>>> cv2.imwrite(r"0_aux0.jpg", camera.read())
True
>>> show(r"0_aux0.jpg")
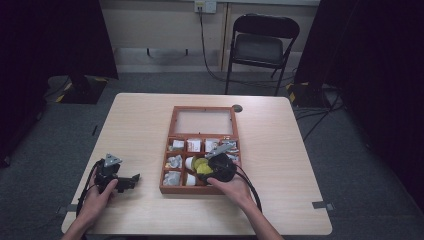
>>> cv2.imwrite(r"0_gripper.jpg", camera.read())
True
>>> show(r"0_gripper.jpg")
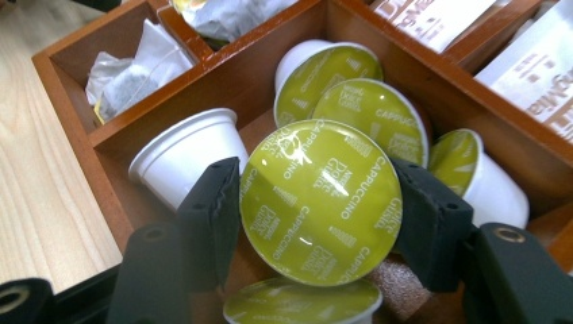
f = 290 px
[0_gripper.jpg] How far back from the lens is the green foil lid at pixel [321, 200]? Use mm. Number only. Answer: 84
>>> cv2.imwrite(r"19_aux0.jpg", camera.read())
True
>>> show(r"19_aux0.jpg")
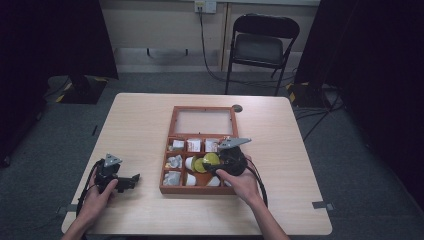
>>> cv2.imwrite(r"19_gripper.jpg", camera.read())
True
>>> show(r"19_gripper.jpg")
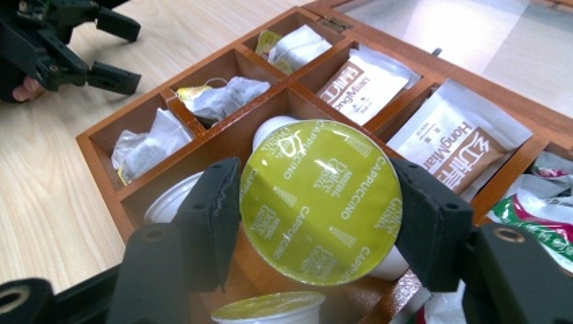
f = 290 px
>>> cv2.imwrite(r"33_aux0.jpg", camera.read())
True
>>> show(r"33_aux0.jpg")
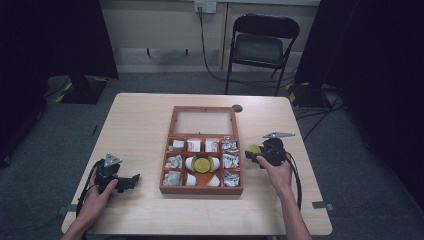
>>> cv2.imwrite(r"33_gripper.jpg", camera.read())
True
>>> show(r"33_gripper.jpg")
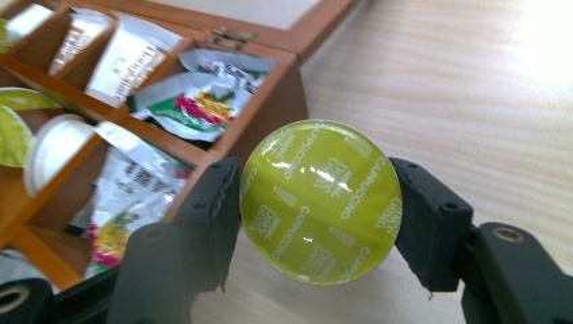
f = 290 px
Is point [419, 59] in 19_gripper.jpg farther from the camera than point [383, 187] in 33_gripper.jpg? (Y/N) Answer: Y
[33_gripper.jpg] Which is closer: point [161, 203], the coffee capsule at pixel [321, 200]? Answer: coffee capsule at pixel [321, 200]
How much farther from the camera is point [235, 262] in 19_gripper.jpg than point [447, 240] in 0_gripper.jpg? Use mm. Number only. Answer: 112
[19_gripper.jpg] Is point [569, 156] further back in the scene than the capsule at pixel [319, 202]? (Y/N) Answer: Y
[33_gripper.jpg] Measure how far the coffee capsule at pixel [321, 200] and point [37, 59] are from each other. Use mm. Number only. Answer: 240
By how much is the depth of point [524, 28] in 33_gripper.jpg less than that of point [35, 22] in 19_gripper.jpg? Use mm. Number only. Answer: 59
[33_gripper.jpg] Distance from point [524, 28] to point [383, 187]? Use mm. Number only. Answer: 186
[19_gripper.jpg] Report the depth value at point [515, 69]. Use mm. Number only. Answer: 230
